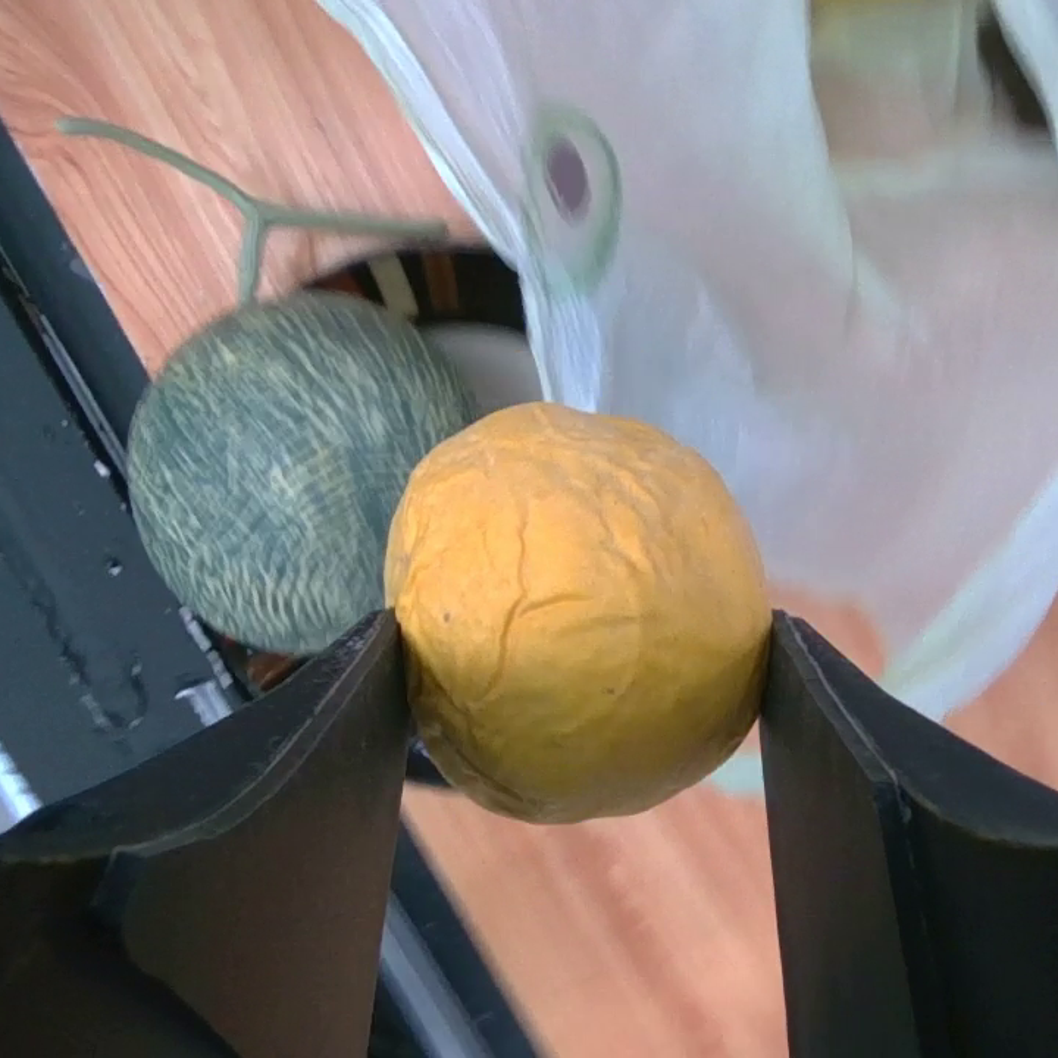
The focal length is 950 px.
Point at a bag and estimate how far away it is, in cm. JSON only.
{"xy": [904, 299], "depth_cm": 36.5}
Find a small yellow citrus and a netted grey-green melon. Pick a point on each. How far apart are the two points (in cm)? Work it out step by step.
Small yellow citrus: at (576, 592), depth ≈ 12.4 cm
Netted grey-green melon: at (303, 401), depth ≈ 27.1 cm
Offset in the image plane ≈ 9.0 cm
Depth offset = 27.1 - 12.4 = 14.7 cm
Distance = √(offset in the image plane² + depth offset²) = √(9.0² + 14.7²) = 17.2 cm
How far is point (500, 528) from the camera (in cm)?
13.0
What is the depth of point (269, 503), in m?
0.272
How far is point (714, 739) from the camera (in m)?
0.134
